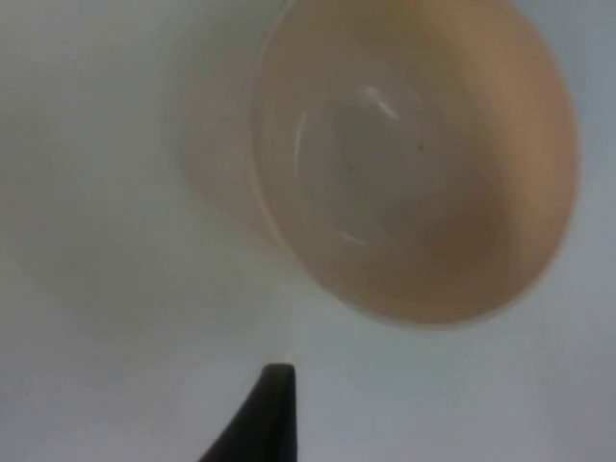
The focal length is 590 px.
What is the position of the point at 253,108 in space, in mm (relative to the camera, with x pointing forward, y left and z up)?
(271, 27, 61)

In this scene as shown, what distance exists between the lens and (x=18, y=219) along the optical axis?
23.5cm

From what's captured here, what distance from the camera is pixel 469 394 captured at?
0.990 feet

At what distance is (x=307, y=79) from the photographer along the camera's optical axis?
0.278 meters

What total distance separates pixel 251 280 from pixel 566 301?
6.99 inches

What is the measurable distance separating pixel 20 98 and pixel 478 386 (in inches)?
9.82

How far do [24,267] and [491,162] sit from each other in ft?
0.679

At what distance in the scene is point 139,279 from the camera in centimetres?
24.9

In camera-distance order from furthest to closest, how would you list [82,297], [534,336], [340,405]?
[534,336] → [340,405] → [82,297]

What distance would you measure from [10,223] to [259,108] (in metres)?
0.115

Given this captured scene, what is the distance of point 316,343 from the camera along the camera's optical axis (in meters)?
0.274

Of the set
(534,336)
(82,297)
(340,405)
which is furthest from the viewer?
(534,336)

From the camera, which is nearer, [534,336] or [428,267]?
[428,267]

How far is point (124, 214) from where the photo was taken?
24.9 cm

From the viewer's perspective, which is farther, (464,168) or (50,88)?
(464,168)

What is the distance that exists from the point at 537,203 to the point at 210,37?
16.2 centimetres

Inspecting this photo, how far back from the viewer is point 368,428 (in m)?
0.281

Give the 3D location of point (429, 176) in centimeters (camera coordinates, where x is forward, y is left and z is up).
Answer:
(29.5, -5.9, 3.2)

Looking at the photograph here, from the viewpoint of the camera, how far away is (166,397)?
0.820ft

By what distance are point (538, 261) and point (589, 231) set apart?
0.114 meters

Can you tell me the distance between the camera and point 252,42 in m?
0.273

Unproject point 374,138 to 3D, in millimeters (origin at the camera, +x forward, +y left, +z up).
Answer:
(291, -31, 51)

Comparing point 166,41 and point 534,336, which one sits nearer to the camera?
point 166,41
